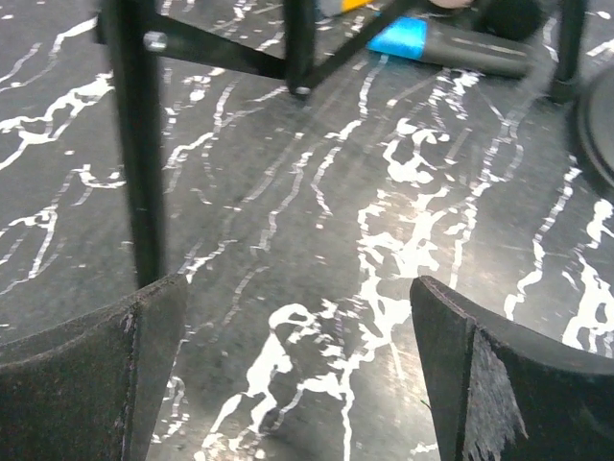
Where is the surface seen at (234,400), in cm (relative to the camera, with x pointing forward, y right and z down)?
(20.8, -3.6, 8.5)

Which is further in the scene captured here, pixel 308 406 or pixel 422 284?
pixel 308 406

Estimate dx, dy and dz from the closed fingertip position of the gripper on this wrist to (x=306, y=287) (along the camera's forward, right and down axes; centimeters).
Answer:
(7.7, 0.3, 1.2)

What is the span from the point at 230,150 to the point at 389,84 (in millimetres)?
110

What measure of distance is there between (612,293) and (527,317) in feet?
0.175

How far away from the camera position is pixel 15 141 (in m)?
0.250

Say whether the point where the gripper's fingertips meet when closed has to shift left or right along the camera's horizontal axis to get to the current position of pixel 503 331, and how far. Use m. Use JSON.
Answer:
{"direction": "right", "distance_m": 0.046}

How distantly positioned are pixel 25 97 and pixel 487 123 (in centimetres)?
28.7

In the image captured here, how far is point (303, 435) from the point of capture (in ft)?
0.668

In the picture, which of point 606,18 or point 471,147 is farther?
point 606,18

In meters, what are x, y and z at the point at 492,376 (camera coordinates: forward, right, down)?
(0.081, 0.037, 0.029)

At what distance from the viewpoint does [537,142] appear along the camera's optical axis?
0.838ft

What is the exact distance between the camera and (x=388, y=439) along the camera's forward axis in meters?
0.203

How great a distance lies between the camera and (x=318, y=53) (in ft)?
0.894

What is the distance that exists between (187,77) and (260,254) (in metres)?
0.125

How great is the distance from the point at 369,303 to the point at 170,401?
0.372 feet

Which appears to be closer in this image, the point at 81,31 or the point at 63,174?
the point at 63,174

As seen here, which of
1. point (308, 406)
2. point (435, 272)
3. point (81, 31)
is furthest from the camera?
point (81, 31)

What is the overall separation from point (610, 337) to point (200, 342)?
221 mm

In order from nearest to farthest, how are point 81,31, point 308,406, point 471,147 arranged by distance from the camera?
point 308,406
point 471,147
point 81,31

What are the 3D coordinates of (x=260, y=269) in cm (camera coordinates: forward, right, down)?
(22.9, -2.5, 2.1)

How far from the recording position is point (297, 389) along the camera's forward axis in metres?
0.210

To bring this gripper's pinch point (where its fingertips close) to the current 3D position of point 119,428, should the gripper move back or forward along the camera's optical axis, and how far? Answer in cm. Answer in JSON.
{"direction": "back", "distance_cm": 5.1}

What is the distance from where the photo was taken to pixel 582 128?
246mm

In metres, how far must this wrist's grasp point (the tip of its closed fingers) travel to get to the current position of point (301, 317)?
0.077

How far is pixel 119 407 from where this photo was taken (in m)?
0.098

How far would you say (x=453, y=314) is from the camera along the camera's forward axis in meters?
0.103
